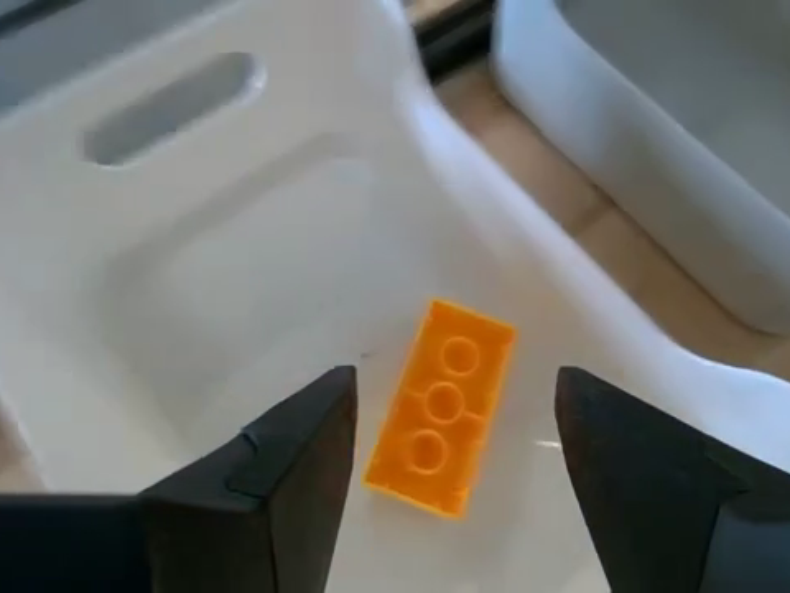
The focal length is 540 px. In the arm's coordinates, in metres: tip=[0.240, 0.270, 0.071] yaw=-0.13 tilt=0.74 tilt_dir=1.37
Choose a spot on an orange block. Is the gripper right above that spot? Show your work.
Orange block: at (443, 407)
Where the gripper would land: (437, 438)
Gap right in the image: about 0.002 m
Gap up in the image: about 0.009 m
Image right, in the arm's axes = (cos(yaw), sin(yaw)) = (cos(-0.13), sin(-0.13)) = (0.992, -0.130)
Image up, in the arm's axes = (-sin(yaw), cos(yaw)) = (0.130, 0.992)
Move = gap right * image right + gap up * image up = 0.002 * (0.992, -0.130) + 0.009 * (0.130, 0.992) = (0.003, 0.009) m
Target = tip + move = (0.240, 0.270) + (0.003, 0.009) = (0.243, 0.279) m
Distance to move = sqrt(0.003^2 + 0.009^2) = 0.009 m
Lined up (within 0.02 m)? 0.009 < 0.02, so yes
